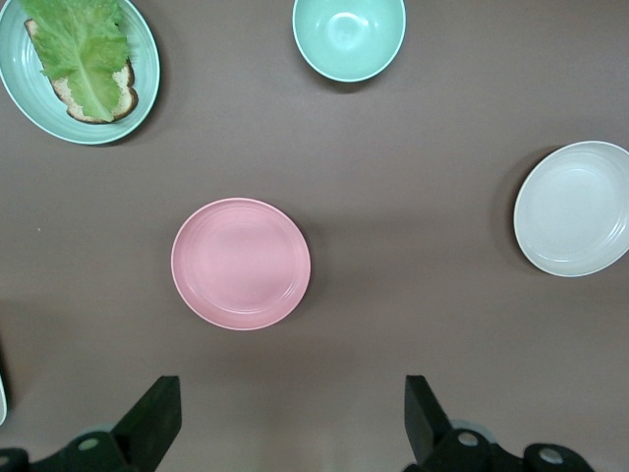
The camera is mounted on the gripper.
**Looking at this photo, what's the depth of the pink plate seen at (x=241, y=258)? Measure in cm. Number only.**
56.2

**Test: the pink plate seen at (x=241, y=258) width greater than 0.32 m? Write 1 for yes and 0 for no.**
0

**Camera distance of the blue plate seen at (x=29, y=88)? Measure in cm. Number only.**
48.6

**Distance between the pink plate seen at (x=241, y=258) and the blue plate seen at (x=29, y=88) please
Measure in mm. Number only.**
348

